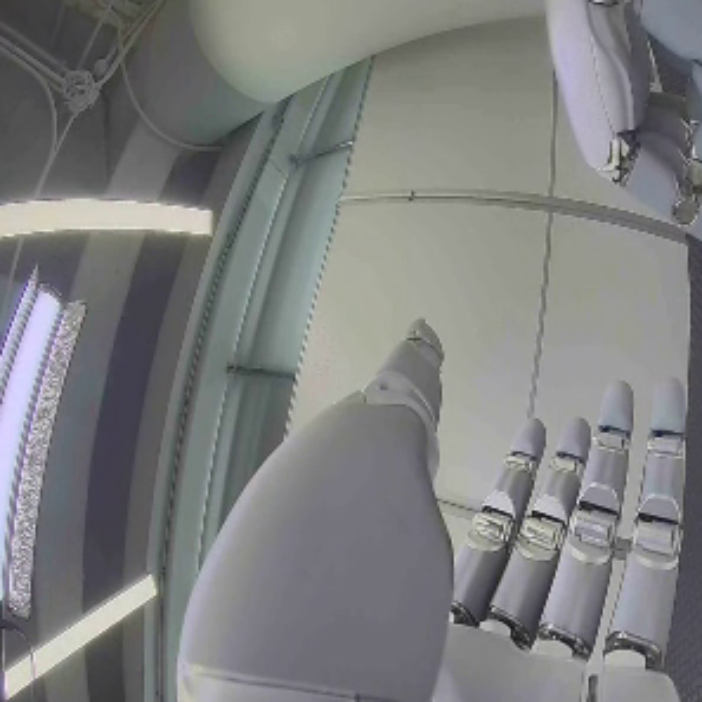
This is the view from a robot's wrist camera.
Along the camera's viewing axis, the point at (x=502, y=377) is 88.6 cm out.
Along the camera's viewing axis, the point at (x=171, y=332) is 177.0 cm out.
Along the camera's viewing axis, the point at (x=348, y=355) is 120.8 cm out.
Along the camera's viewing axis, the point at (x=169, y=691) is 141.2 cm out.
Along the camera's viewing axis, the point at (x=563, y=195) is 89.4 cm out.
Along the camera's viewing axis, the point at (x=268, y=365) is 195.0 cm out.
